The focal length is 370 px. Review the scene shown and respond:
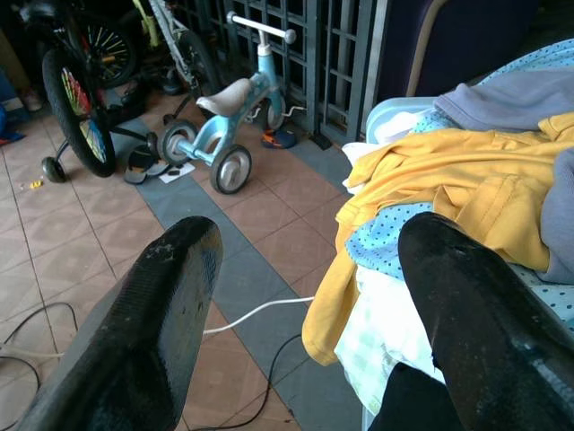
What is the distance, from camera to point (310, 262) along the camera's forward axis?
101.2 cm

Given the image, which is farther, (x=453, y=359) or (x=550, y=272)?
(x=550, y=272)

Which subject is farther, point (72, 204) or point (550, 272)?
point (72, 204)

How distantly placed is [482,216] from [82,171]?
1413 millimetres

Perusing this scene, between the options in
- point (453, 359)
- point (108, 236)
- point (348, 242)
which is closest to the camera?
point (453, 359)

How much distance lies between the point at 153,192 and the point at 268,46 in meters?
0.629

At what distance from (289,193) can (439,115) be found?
2.761ft

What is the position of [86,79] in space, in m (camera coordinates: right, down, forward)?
(-0.701, -0.463, 1.228)

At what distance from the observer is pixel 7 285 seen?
99.6cm

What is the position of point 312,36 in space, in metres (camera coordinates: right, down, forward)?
(0.071, -0.574, 1.158)

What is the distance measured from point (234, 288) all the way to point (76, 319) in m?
0.412

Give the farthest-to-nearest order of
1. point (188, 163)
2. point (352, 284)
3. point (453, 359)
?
point (188, 163)
point (352, 284)
point (453, 359)

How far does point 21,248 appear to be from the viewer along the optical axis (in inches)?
42.48

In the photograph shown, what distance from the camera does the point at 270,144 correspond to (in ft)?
4.374

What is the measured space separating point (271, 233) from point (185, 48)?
862 millimetres

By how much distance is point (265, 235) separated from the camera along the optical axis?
3.527 ft

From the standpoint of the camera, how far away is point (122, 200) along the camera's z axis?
3.925 ft

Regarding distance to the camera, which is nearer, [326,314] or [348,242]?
[348,242]

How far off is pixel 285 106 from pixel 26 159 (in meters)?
1.016

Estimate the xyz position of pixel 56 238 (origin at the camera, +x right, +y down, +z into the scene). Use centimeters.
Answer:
(-71.8, 7.4, 110.0)

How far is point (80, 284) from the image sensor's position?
0.992 metres

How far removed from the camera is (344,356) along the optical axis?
31.5 centimetres

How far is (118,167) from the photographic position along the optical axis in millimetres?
1309
